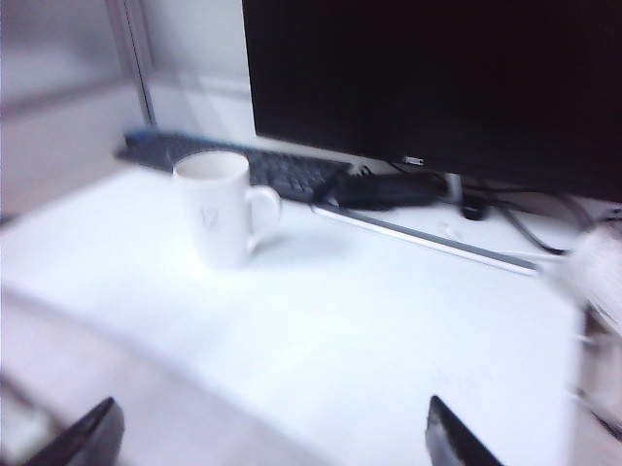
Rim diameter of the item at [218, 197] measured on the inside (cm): 7.8
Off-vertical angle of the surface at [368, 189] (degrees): 81
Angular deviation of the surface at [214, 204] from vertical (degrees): 4
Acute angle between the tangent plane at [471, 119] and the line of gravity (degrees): 1
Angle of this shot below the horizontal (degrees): 31
